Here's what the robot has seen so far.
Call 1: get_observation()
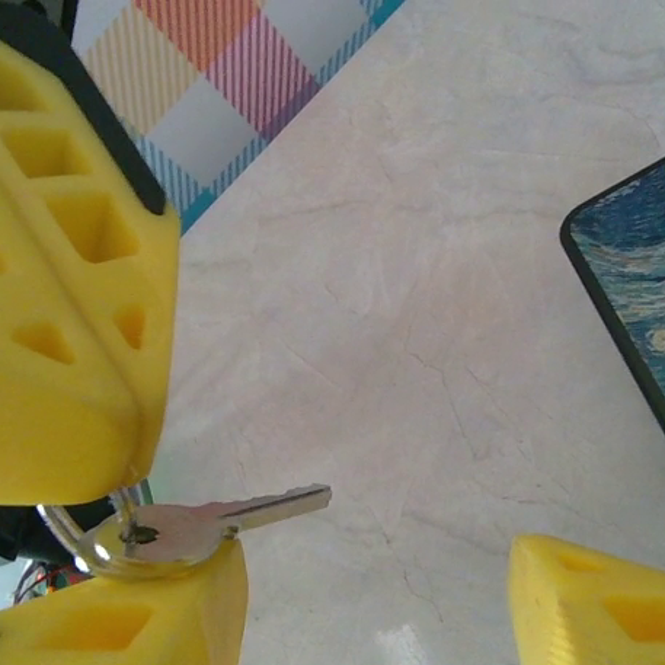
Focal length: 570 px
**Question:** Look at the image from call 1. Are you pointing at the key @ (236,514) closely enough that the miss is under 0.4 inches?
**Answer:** Nope

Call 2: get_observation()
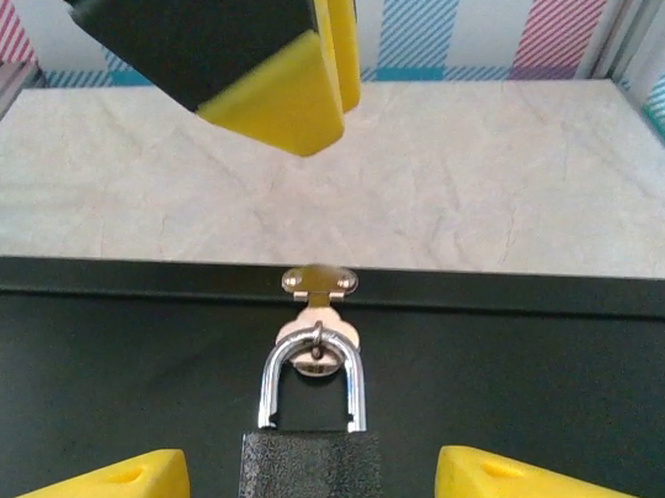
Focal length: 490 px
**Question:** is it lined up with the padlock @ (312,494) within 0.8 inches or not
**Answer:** Yep

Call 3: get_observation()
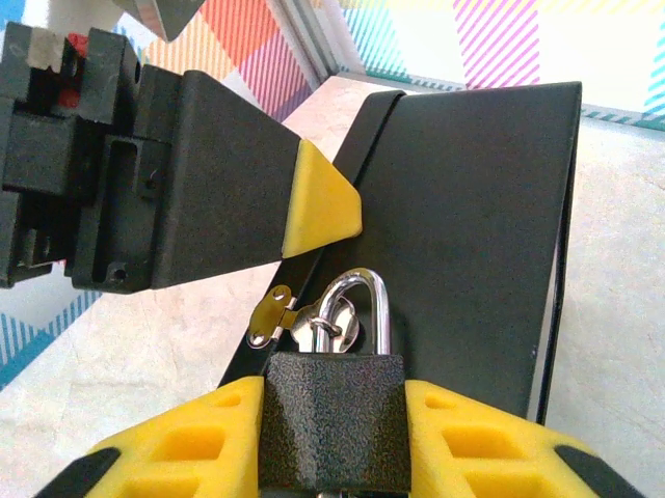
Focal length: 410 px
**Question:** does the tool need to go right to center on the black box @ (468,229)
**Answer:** Yep

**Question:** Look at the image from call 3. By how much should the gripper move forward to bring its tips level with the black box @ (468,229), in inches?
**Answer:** 2 inches or so.

